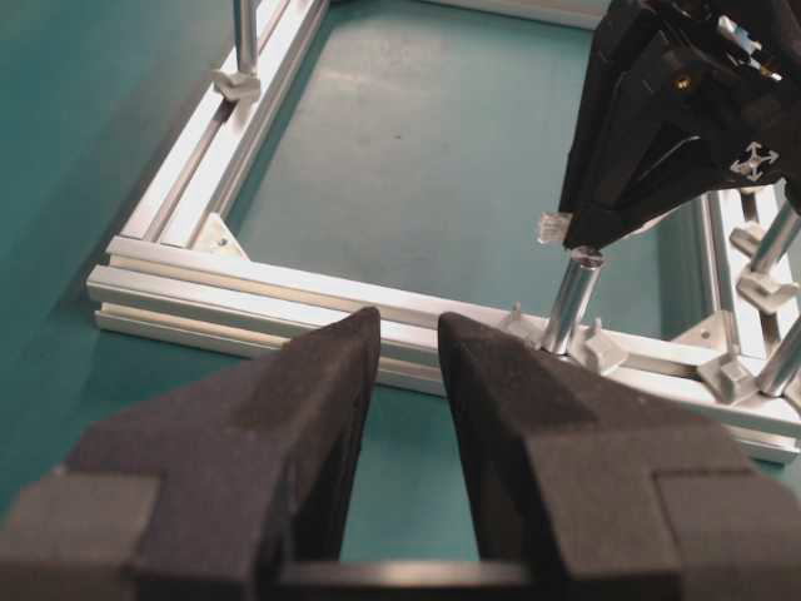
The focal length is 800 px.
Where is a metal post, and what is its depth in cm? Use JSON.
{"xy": [585, 263], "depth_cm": 28.6}
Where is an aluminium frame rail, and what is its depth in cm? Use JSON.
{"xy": [170, 284], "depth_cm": 33.4}
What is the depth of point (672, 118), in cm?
23.5
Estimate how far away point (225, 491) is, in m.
0.071
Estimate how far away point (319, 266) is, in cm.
38.6
